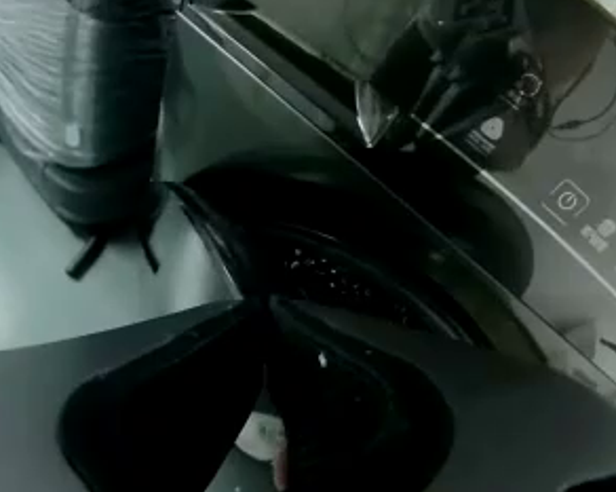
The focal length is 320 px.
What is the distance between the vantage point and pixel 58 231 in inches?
27.04

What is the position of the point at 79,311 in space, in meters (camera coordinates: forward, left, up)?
(0.663, 0.524, -0.185)

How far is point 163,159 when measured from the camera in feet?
1.054

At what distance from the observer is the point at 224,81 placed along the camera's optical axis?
20.9 centimetres

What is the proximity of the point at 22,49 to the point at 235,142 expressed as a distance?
1.704 feet

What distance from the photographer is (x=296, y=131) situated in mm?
198

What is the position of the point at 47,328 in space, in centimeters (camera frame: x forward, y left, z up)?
(62.1, 58.3, -23.1)

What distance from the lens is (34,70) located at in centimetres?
38.1

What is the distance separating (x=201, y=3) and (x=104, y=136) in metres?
0.476

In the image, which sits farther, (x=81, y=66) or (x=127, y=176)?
(x=127, y=176)

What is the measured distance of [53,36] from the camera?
333 millimetres

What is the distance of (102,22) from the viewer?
34.3 centimetres

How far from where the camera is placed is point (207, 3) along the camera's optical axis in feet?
0.595

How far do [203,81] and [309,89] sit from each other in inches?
3.94

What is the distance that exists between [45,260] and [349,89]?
839 millimetres

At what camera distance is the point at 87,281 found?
2.259 feet

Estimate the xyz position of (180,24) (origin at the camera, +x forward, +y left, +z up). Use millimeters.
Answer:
(204, 104, 178)

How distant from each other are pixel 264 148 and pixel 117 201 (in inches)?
23.58

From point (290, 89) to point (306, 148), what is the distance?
40mm
